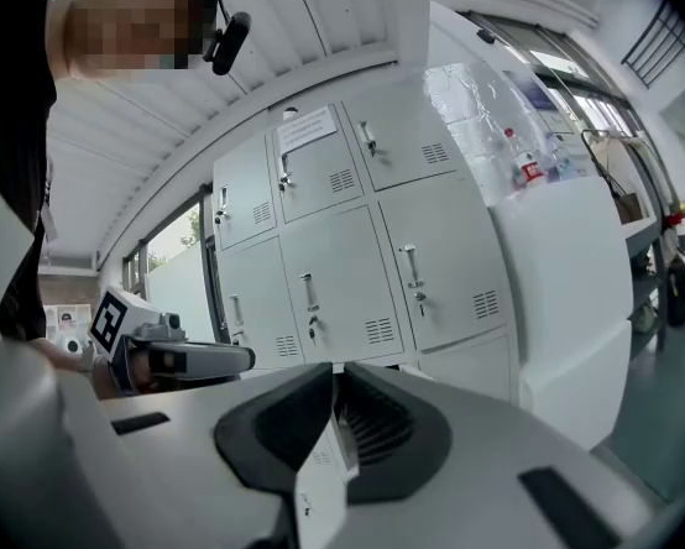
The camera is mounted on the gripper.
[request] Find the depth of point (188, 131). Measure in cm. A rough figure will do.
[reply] 124 centimetres.
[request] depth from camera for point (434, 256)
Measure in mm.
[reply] 462 millimetres.
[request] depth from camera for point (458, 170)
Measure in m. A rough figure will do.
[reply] 0.45 metres.
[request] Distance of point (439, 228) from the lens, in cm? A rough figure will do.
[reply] 46 centimetres.
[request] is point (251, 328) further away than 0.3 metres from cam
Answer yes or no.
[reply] Yes.
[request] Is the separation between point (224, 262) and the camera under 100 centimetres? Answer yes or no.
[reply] Yes.
